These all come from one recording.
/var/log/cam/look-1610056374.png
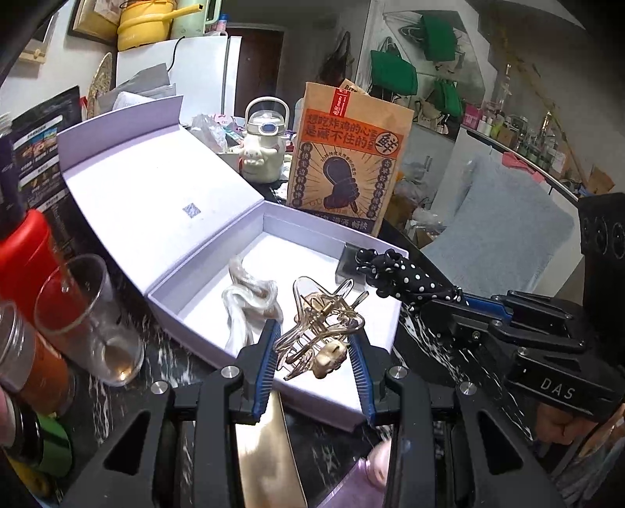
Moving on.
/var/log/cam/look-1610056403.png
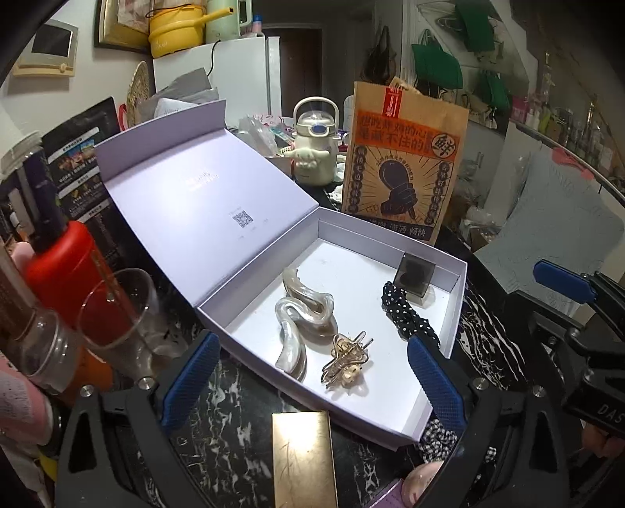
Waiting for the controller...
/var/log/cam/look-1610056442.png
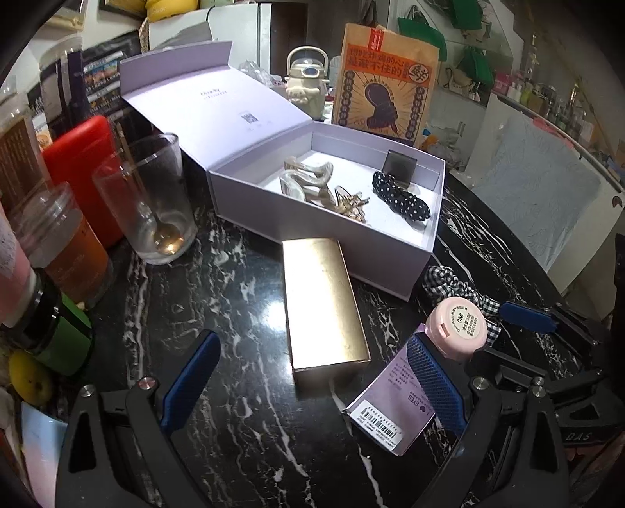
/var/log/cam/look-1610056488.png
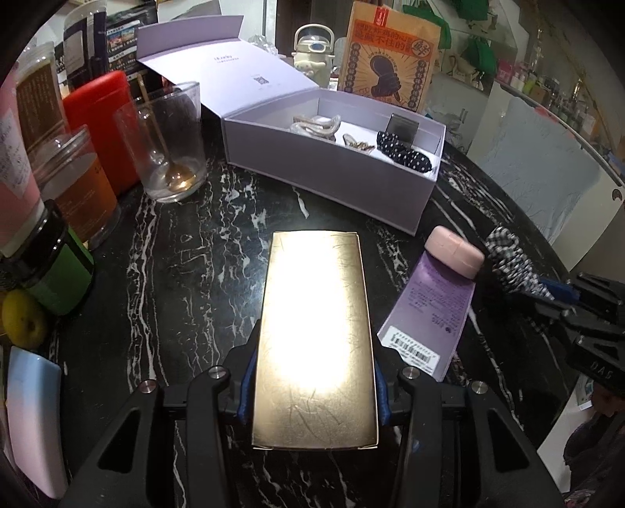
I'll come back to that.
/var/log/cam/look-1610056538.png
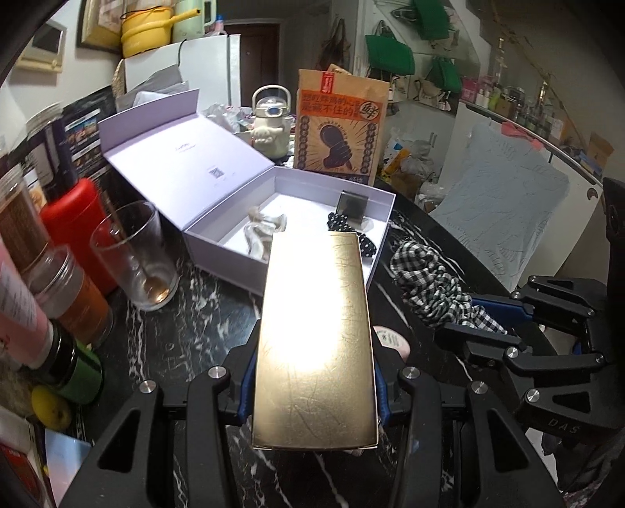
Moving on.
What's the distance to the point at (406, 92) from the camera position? Close to 169.4 cm.
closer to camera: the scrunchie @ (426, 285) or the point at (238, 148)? the scrunchie @ (426, 285)
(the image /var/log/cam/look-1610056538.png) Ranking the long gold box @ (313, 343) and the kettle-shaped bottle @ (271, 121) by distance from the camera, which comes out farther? That would be the kettle-shaped bottle.
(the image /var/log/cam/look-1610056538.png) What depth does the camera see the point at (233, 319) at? Depth: 24.7 cm.
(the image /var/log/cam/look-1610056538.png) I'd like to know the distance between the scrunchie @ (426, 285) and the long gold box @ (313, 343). I get 7.3 cm.
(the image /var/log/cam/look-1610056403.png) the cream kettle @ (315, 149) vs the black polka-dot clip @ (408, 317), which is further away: The cream kettle, by depth.
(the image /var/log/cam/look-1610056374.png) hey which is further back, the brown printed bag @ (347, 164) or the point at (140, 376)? The brown printed bag @ (347, 164) is the more distant one.
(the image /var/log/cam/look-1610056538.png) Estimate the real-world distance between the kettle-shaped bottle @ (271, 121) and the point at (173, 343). About 50.3 cm, straight-line.
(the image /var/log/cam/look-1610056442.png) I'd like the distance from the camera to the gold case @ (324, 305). Around 14.7 cm.
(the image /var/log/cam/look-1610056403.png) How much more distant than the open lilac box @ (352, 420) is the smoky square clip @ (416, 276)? 11.5 cm farther.
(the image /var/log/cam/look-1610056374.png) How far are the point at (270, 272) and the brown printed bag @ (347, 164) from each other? That's roughly 18.1 cm.
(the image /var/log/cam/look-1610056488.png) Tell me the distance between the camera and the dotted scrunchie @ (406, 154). Maybe 25.4 cm.
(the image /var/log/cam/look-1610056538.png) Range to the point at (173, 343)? Its depth is about 21.7 cm.
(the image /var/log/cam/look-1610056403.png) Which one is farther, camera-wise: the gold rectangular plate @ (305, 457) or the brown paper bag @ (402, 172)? That would be the brown paper bag.
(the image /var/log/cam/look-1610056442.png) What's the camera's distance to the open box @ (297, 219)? It's roughly 19.8 cm from the lens.
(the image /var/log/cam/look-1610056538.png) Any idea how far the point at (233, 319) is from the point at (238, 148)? That's roughly 29.9 cm.
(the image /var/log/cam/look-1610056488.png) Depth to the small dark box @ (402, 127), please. It's roughly 28.7 cm from the lens.
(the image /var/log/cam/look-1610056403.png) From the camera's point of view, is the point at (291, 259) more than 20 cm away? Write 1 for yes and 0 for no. 1
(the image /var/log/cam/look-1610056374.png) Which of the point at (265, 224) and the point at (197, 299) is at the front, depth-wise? Pretty sure it's the point at (197, 299).
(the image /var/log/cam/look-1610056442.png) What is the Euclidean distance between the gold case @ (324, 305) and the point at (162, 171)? It's about 15.7 cm.
